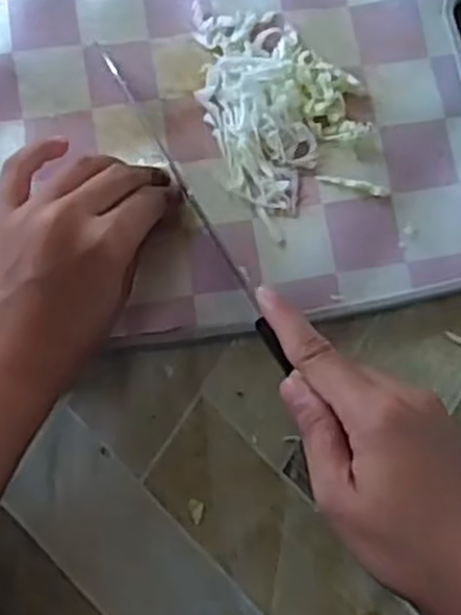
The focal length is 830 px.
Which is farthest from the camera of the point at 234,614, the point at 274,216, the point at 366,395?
the point at 274,216

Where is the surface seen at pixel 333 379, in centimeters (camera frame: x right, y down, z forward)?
(4.2, 3.0, 34.2)

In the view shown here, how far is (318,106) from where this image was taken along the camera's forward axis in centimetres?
42.6

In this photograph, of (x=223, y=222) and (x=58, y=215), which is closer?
(x=58, y=215)

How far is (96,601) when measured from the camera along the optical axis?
0.38 metres

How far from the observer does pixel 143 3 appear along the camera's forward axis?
1.476ft

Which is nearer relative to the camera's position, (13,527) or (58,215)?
(58,215)

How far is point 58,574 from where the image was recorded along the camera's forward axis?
0.39 m

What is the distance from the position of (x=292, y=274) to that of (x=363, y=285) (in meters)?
0.04

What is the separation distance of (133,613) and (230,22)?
301mm

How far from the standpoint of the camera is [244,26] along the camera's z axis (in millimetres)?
441

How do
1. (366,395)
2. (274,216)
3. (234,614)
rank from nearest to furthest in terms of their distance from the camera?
(366,395) → (234,614) → (274,216)

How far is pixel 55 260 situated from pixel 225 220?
10.7 cm

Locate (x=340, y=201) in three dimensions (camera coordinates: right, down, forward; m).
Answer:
(0.055, -0.053, 0.424)

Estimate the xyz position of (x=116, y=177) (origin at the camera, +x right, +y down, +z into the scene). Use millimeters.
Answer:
(-51, -58, 371)

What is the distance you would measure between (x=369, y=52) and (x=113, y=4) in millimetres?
138

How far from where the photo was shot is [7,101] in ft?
1.42

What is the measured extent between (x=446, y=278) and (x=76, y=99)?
8.26 inches

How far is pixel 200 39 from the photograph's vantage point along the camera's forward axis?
44.5 centimetres

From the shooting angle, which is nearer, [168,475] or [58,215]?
[58,215]

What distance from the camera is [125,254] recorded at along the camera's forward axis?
358 millimetres

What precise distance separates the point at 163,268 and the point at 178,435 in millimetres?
83

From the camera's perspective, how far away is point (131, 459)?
40.1cm
